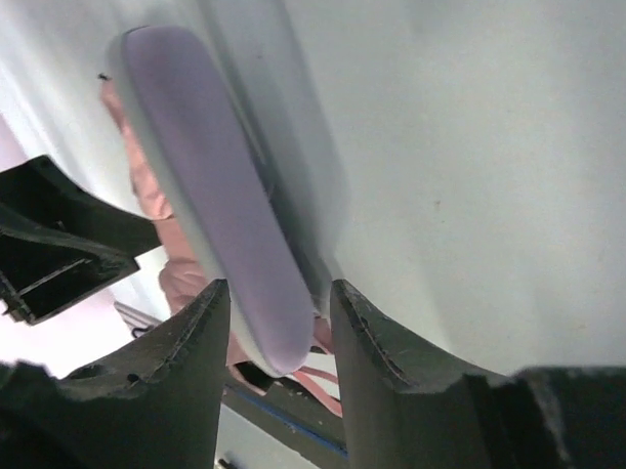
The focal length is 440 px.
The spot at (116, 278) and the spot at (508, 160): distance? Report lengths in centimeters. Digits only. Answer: 23
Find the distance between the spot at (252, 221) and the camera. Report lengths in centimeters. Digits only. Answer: 22
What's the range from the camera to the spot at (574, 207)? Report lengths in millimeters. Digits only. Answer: 149
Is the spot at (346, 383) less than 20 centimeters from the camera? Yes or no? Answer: yes
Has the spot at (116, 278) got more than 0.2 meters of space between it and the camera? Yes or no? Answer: yes
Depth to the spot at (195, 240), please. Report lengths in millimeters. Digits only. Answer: 203
